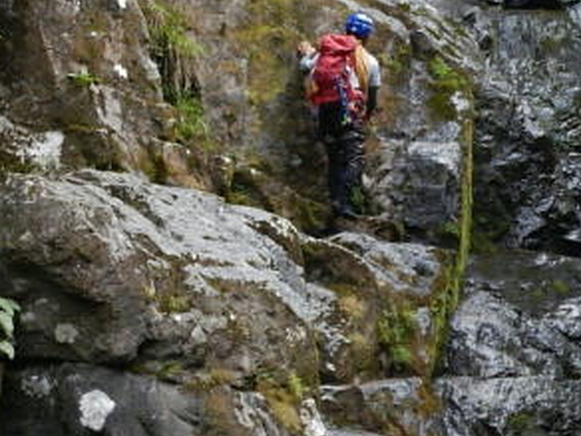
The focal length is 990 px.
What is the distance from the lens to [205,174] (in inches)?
355

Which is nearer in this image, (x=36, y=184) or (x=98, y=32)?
(x=36, y=184)

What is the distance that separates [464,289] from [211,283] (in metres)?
3.43

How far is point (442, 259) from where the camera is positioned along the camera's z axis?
9.76m

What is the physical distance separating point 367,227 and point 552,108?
3.18m

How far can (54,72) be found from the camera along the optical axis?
8.02 metres

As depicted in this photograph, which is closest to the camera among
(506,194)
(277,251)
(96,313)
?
(96,313)

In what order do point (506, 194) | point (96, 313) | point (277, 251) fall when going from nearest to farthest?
point (96, 313)
point (277, 251)
point (506, 194)

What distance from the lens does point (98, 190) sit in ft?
24.5

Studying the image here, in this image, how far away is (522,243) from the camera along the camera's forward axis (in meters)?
10.6

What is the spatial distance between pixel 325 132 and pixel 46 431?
4.10m

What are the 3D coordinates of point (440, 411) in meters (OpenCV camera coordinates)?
(1.34, 1.72, 8.82)

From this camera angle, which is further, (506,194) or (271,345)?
(506,194)

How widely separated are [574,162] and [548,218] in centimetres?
88

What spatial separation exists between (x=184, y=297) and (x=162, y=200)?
95 cm

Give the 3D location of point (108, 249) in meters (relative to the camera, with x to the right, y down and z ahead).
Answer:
(-1.20, 0.21, 6.89)

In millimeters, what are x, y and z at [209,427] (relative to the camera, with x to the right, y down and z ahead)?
(-527, 1402, 6904)

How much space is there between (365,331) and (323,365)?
546 millimetres

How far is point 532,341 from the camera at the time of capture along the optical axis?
9.40m

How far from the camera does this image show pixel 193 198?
8181 mm

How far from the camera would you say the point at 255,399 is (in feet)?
23.8

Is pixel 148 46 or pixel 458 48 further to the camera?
pixel 458 48

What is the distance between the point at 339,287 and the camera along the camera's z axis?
8.87 metres
